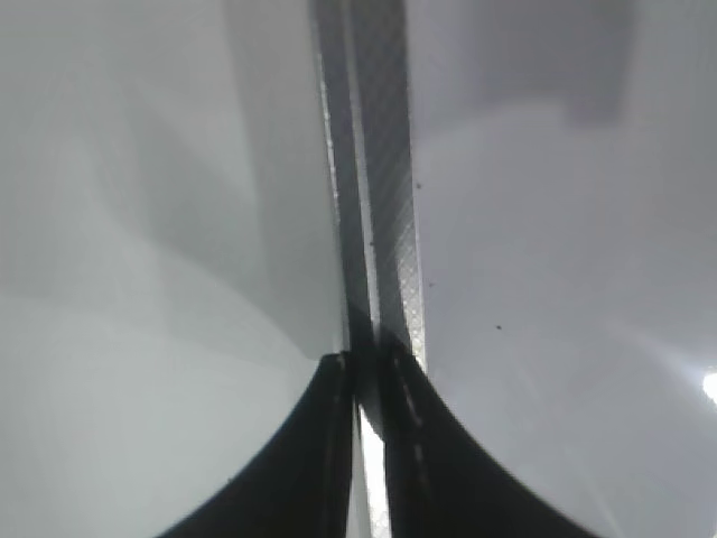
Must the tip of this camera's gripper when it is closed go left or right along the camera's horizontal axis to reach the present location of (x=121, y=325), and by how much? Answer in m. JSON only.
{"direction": "left", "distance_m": 0.059}

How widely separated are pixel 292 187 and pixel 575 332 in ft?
0.273

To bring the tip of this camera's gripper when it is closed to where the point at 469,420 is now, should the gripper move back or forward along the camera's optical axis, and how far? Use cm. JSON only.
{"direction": "forward", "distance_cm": 3.1}

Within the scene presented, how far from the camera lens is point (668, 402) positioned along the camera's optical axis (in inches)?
6.12

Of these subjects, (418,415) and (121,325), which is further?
(121,325)

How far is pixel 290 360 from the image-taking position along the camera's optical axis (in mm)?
140

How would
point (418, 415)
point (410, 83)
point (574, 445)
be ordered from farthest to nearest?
point (574, 445) > point (410, 83) > point (418, 415)

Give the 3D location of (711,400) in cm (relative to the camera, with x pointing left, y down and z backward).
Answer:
(-9.9, 4.2, -15.6)

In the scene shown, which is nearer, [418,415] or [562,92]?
[418,415]

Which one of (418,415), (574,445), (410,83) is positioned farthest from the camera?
(574,445)

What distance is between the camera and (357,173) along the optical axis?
0.123 meters

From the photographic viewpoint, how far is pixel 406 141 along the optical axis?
0.122m

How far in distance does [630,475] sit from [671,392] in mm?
29

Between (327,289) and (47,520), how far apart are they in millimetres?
102

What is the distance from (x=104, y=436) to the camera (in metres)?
0.142

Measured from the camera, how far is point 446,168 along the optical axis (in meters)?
0.127

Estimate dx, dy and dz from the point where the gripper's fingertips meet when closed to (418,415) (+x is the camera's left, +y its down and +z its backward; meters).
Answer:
(-0.008, -0.005, 0.030)

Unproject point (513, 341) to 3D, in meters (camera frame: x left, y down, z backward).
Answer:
(-0.041, 0.024, -0.145)

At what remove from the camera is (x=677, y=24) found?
0.115 m

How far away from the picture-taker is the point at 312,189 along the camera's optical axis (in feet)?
0.414

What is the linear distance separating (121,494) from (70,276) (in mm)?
64

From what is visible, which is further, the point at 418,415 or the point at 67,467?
the point at 67,467

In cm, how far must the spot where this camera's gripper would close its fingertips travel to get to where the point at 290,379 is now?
2.9

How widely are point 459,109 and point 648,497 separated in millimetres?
132

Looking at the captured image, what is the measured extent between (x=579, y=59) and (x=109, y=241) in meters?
0.109

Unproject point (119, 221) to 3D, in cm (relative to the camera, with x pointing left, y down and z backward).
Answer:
(5.3, -0.7, -12.3)

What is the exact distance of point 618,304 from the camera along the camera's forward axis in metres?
0.144
